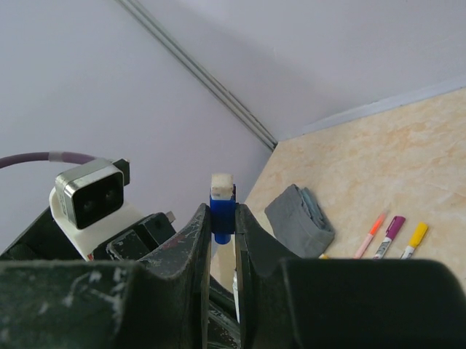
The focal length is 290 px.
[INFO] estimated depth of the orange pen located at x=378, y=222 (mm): 467
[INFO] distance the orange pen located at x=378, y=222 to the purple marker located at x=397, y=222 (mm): 34
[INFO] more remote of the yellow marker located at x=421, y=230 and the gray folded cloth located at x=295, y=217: gray folded cloth
